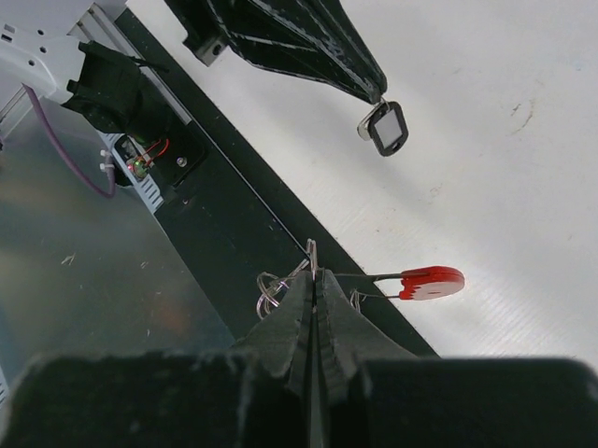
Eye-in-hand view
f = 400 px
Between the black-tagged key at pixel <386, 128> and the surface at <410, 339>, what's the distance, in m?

0.258 m.

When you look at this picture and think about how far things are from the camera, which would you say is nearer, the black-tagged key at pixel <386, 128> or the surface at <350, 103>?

The black-tagged key at pixel <386, 128>.

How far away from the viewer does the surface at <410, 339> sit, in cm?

40.3 cm.

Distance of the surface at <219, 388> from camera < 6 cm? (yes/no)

Yes.

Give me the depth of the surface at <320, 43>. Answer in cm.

18.2 cm.

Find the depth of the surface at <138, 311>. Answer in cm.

53.7 cm.

